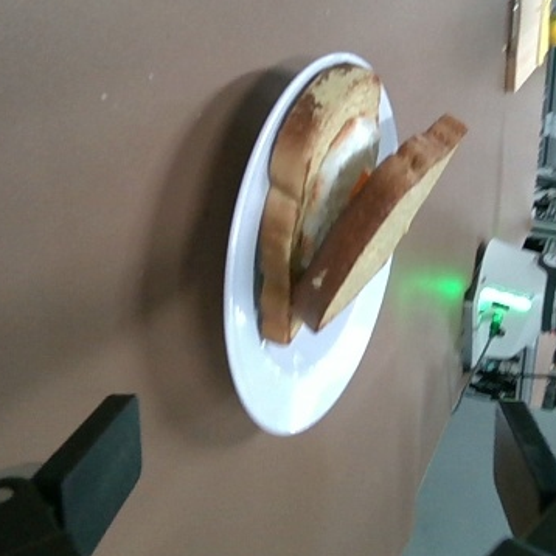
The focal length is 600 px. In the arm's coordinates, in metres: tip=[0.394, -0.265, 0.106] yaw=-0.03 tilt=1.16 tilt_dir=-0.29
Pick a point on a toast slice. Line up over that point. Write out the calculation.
Toast slice: pixel (368, 230)
Where the gripper would land: (29, 345)
Gap right in the picture ≈ 0.119 m
Gap up in the picture ≈ 0.012 m
Picture right, in the arm's axes = (cos(yaw), sin(yaw)) = (cos(-0.03), sin(-0.03)) = (1.000, -0.030)
Picture up, in the arm's axes = (-sin(yaw), cos(yaw)) = (0.030, 1.000)
Move = gap right × picture right + gap up × picture up = 0.119 × (1.000, -0.030) + 0.012 × (0.030, 1.000) = (0.119, 0.008) m
New position = tip + move = (0.394, -0.265) + (0.119, 0.008) = (0.513, -0.257) m
Distance to move = √(0.119² + 0.008²) = 0.119 m
Lined up before the move (within 0.02 m)? 0.119 ≥ 0.02, so no
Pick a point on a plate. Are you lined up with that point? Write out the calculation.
Plate: pixel (288, 385)
Where the gripper would land: (29, 345)
Gap right in the picture ≈ 0.134 m
Gap up in the picture ≈ -0.099 m
Picture right, in the arm's axes = (cos(yaw), sin(yaw)) = (cos(-0.03), sin(-0.03)) = (1.000, -0.030)
Picture up, in the arm's axes = (-sin(yaw), cos(yaw)) = (0.030, 1.000)
Move = gap right × picture right + gap up × picture up = 0.134 × (1.000, -0.030) + (-0.099) × (0.030, 1.000) = (0.131, -0.103) m
New position = tip + move = (0.394, -0.265) + (0.131, -0.103) = (0.525, -0.368) m
Distance to move = √(0.131² + (-0.103)²) = 0.167 m
Lined up (within 0.02 m)? 0.167 ≥ 0.02, so no
